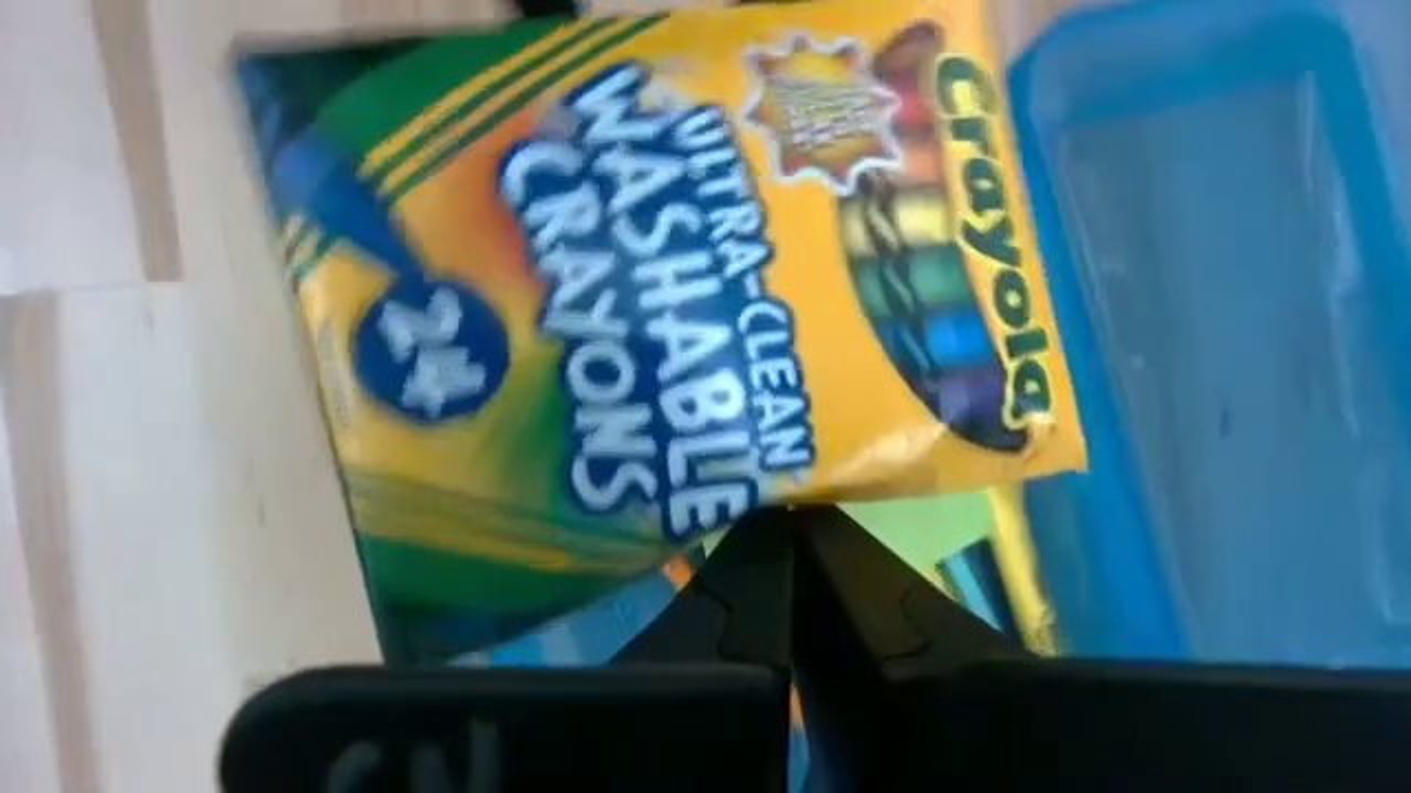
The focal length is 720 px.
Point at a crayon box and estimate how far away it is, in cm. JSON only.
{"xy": [660, 309], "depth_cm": 8.3}
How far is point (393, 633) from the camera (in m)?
0.084
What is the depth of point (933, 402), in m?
0.089
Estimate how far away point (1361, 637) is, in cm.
21.7
